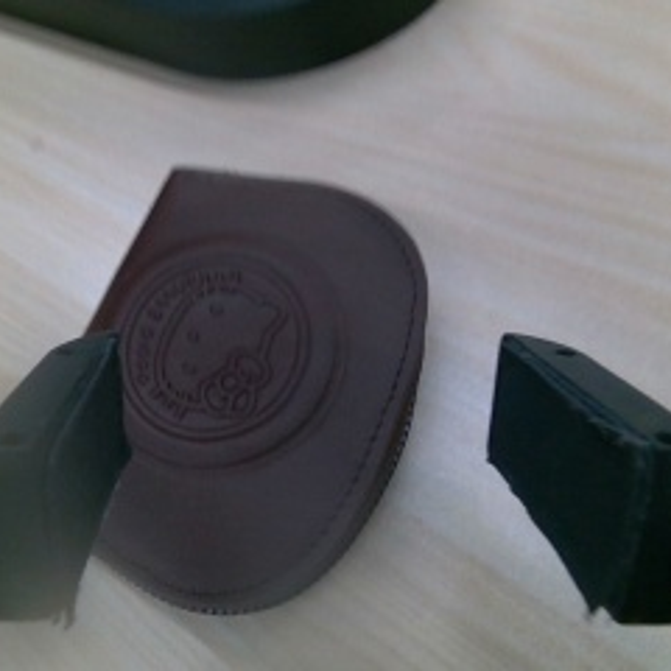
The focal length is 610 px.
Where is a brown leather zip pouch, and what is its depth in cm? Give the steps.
Position in the image: (264, 306)
Edges: (225, 611), (275, 180)
Size in the image = sqrt((275 - 225)^2 + (611 - 180)^2) = 434 px
True size: about 10.6 cm
Depth = focal length * true size / size in the image = 610 * 10.6 / 434 = 14.9 cm
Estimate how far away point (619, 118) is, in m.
0.174
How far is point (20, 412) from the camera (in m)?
0.076
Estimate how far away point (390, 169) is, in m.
0.188
